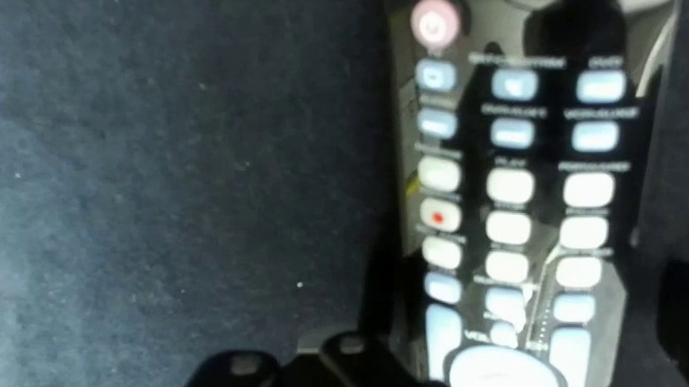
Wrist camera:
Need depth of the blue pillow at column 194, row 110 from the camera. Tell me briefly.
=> Roughly 0.144 m from the viewpoint.
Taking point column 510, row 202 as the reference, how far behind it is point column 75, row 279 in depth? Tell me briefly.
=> 0.049 m, approximately.
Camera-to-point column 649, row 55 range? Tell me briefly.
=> The camera is 0.103 m from point column 649, row 55.
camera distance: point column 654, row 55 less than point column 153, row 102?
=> yes
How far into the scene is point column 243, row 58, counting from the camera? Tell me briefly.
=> It's about 0.137 m away.
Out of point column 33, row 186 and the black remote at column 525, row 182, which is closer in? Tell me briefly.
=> The black remote at column 525, row 182, I think.
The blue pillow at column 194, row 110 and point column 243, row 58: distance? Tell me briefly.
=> roughly 0.016 m
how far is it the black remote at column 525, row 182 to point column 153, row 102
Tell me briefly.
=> Approximately 0.079 m.
